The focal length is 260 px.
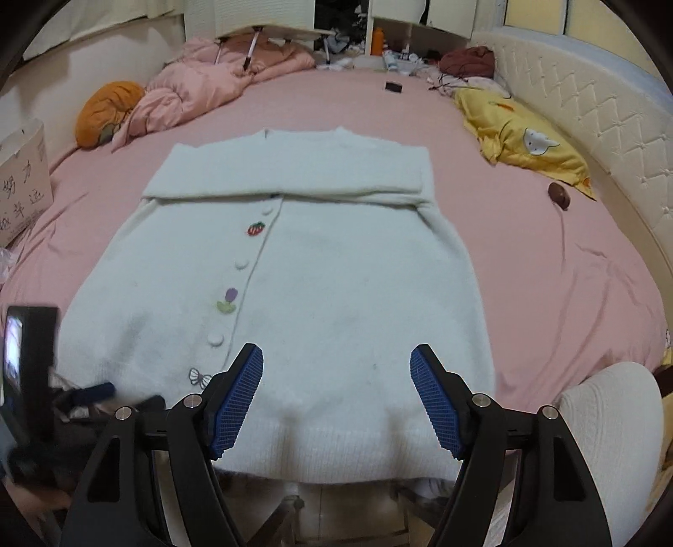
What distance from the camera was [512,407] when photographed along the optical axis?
18.0 centimetres

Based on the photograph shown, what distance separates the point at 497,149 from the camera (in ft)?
1.517

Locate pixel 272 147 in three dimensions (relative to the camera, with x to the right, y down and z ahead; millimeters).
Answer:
(-118, -254, 433)

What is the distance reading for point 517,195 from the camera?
39.3 centimetres

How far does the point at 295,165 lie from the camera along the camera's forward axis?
38.4 cm

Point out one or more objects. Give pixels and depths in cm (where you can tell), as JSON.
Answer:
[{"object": "yellow blanket", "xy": [522, 135], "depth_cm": 42.7}, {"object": "pink bed sheet", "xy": [547, 261], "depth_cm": 29.1}, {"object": "band", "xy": [336, 452]}, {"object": "white fluffy cardigan", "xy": [345, 286], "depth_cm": 25.2}, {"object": "orange cushion", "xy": [105, 110]}, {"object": "padded headboard", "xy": [589, 105]}]

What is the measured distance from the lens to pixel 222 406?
72 millimetres

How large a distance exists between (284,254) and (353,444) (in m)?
0.197

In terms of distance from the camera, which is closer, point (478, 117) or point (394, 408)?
point (394, 408)

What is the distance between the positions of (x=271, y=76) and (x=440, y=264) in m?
1.204

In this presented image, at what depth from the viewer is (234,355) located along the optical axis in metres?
0.205

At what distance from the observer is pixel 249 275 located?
25.2 cm

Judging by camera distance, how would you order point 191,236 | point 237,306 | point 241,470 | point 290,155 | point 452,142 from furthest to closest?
point 452,142 → point 290,155 → point 191,236 → point 237,306 → point 241,470

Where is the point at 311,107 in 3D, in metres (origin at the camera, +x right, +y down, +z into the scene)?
(-0.066, -0.488, 0.606)

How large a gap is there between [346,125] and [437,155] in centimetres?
22.1

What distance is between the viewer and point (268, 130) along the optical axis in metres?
0.478

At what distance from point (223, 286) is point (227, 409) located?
19.0 centimetres

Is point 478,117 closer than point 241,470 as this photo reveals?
No
